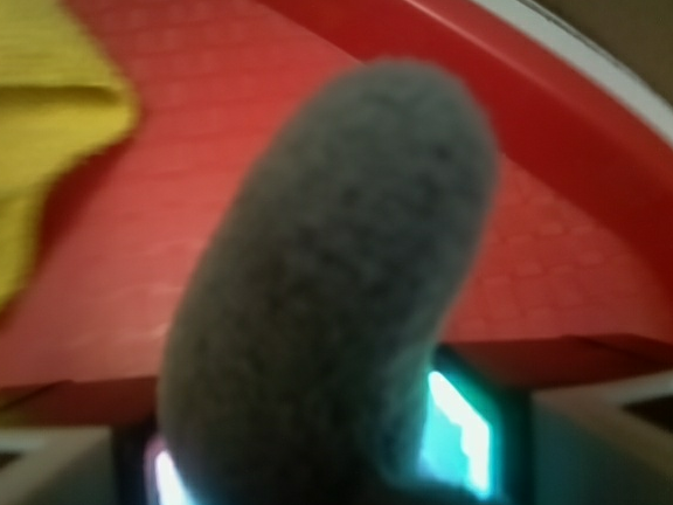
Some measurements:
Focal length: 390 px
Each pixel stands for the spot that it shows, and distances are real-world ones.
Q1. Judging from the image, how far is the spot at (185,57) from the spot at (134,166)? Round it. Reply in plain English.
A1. About 3 centimeters apart.

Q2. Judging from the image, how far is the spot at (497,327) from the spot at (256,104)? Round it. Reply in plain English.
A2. About 7 centimeters apart.

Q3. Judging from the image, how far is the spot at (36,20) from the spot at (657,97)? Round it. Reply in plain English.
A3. About 16 centimeters apart.

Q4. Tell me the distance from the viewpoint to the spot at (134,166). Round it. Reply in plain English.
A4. The spot at (134,166) sits about 8 centimeters away.

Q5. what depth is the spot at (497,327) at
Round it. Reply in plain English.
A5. I'd estimate 8 centimeters.

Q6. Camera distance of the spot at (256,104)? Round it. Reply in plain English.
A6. Somewhere near 8 centimeters.

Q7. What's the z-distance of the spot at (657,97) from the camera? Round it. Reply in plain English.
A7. Approximately 11 centimeters.

